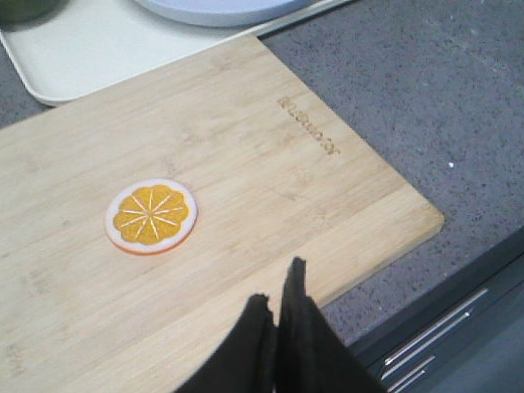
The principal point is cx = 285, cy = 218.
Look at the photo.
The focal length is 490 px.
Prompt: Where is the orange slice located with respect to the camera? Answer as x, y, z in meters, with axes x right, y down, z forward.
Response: -0.086, -0.002, 0.315

